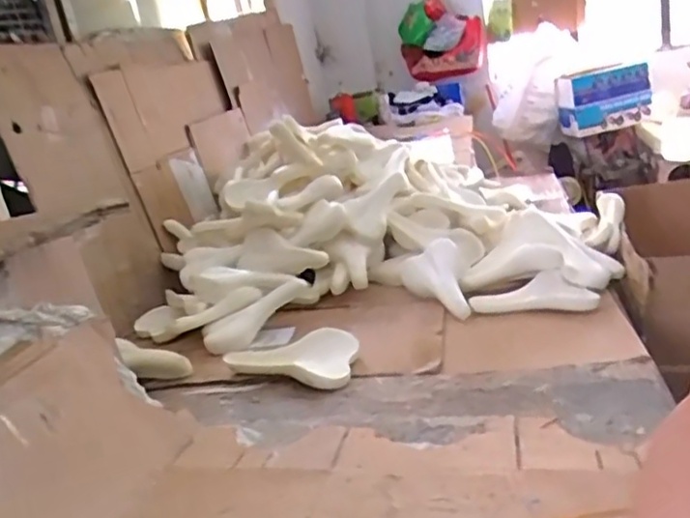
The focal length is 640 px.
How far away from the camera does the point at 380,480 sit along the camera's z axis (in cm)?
83.2

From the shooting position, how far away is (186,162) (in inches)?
88.23

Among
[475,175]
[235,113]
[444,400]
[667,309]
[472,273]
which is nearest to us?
[444,400]

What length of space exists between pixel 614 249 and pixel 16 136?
1498mm

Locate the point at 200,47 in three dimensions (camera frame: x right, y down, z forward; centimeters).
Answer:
(-55.0, -80.4, 242.8)

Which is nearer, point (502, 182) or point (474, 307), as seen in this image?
point (474, 307)

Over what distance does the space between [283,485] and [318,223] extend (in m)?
0.976

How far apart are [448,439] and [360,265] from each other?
2.699ft

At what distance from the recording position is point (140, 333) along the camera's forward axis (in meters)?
1.646

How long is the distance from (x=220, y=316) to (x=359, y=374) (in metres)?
0.468

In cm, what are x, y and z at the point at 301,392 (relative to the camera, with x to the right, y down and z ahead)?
(-8.1, 25.1, 119.4)

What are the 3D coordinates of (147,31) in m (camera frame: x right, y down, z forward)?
(-0.743, -0.855, 2.398)

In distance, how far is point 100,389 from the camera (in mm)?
940

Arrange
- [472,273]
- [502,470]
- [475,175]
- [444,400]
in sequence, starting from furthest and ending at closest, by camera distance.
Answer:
[475,175]
[472,273]
[444,400]
[502,470]

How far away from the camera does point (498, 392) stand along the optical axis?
3.503 ft

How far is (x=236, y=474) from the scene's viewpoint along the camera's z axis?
89.4cm

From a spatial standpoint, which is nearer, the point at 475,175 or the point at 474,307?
the point at 474,307

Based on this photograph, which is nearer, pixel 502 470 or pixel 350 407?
pixel 502 470

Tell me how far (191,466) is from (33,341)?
283 millimetres

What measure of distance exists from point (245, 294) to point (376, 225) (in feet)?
1.429

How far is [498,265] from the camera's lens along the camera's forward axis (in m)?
1.522

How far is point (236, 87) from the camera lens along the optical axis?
2.637 metres

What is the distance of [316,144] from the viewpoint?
1.992 metres
